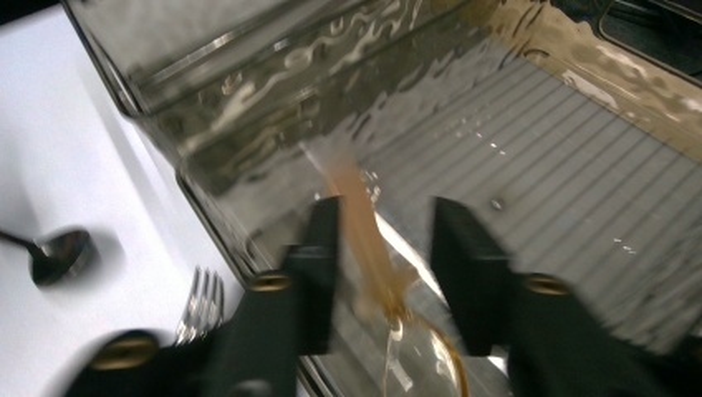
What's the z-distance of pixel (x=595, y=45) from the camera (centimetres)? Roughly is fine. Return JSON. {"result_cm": 23}
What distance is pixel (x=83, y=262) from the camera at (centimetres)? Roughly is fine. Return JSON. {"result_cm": 20}
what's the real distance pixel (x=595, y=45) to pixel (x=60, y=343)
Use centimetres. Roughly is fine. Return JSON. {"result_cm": 36}
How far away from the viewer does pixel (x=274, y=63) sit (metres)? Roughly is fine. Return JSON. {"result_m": 0.18}
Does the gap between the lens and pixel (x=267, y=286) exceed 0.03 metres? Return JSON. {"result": true}
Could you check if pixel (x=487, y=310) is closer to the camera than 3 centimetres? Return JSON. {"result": false}
